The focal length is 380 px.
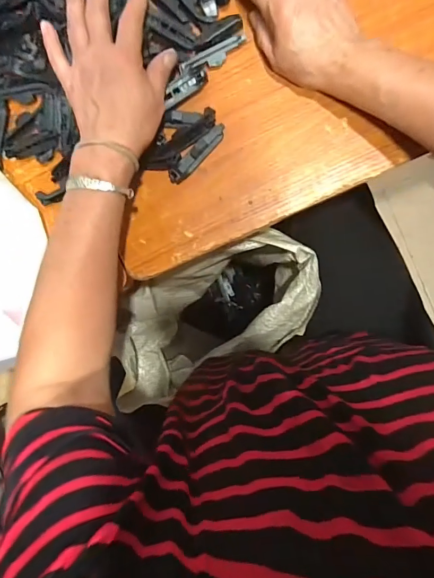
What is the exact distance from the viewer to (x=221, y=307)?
2.484ft

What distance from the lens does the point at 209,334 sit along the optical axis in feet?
2.482

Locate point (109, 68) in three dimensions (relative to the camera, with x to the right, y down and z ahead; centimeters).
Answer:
(-9.9, -20.2, 35.1)

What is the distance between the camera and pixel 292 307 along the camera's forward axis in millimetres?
489

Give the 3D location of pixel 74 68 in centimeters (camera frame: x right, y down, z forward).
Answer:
(-13.4, -20.7, 36.1)

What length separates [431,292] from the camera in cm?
93.3

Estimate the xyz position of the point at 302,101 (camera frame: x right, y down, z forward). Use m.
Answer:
(0.088, -0.194, 0.397)

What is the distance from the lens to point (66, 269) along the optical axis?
0.336m

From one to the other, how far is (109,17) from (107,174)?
0.146 meters

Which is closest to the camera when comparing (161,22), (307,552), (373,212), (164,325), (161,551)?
(161,551)

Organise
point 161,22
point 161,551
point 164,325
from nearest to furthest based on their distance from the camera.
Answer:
point 161,551 → point 161,22 → point 164,325

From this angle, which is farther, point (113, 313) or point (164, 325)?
point (164, 325)

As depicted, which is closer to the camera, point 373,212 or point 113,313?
point 113,313

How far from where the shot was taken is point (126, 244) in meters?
0.438

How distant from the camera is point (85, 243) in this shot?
1.119 ft

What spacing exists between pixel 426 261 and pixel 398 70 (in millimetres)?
701

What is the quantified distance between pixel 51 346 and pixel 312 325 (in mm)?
334

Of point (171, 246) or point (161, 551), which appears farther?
point (171, 246)

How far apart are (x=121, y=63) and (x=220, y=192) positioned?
151 millimetres

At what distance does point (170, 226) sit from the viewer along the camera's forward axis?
0.427m

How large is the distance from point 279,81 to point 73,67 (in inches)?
7.98

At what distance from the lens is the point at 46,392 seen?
1.023 ft

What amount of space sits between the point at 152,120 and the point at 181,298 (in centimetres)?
33.5
